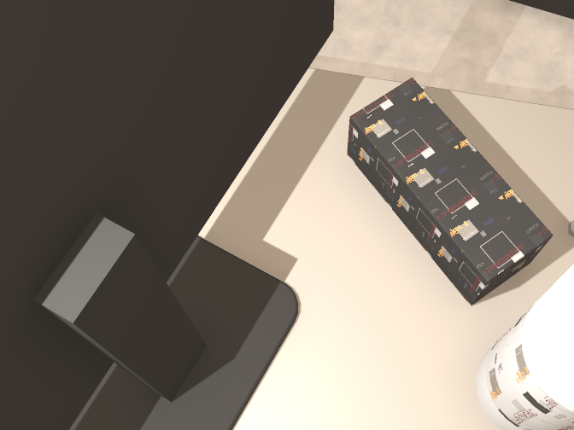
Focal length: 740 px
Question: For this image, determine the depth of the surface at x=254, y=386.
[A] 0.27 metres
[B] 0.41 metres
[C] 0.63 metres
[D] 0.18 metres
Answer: [C]

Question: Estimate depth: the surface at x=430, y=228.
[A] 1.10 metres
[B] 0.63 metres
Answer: [B]

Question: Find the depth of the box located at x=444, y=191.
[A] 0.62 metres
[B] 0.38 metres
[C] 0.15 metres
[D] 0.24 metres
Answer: [A]

